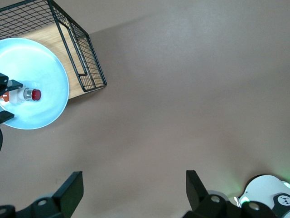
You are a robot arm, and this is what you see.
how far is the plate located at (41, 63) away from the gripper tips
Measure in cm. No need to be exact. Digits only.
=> 32
